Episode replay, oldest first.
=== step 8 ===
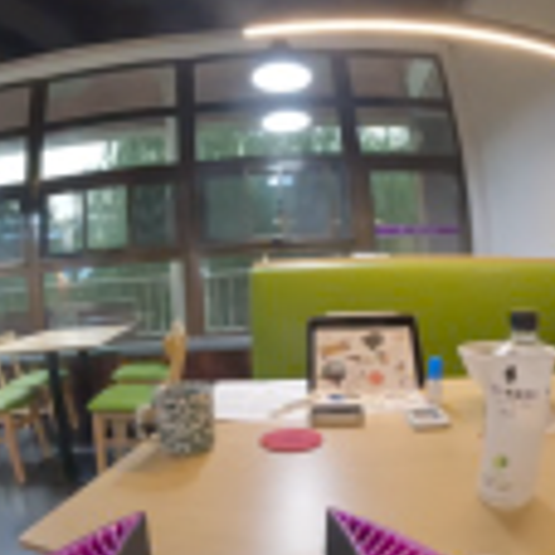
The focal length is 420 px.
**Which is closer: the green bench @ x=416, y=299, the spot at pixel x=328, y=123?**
green bench @ x=416, y=299

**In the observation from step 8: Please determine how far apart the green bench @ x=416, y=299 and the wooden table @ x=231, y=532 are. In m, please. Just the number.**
1.15

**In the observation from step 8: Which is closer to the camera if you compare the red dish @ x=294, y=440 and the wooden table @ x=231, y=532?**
wooden table

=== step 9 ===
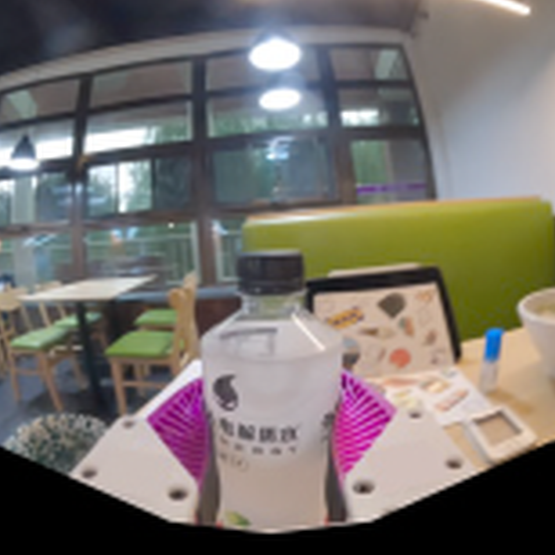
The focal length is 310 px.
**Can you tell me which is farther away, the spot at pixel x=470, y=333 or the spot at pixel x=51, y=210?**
spot at pixel x=51, y=210

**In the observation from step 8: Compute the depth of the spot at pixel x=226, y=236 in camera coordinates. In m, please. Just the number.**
2.71

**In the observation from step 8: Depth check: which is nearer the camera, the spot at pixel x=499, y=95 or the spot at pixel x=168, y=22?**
spot at pixel x=499, y=95

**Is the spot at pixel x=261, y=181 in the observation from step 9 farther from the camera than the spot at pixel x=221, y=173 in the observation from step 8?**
no

